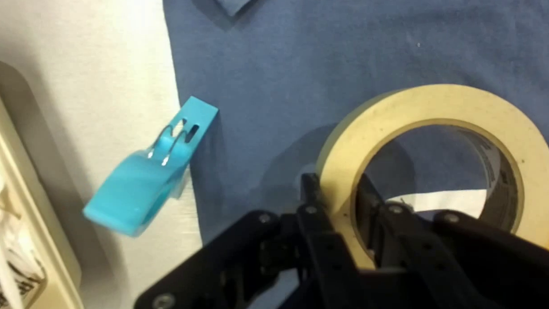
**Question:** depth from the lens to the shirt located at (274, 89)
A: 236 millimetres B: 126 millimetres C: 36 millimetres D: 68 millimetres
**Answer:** A

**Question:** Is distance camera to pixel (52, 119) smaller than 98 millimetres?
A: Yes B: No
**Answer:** B

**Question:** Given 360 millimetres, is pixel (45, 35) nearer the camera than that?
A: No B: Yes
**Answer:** B

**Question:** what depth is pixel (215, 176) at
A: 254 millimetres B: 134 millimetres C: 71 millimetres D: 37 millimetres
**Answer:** A

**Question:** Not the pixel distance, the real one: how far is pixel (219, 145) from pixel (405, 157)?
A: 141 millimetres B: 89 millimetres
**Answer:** A

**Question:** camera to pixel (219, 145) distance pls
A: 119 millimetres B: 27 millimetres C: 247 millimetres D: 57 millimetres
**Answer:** C

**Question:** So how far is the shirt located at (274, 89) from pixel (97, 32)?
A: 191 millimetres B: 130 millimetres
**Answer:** B

